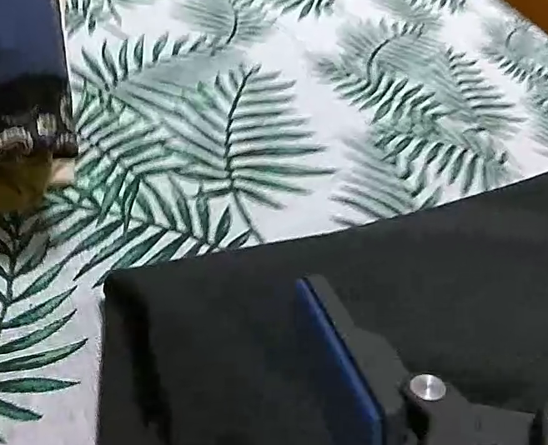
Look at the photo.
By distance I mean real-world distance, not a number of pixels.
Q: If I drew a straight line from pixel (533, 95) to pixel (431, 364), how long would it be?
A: 11.6 in
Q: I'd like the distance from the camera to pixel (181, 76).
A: 11.5 in
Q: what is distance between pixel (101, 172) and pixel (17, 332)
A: 3.5 in
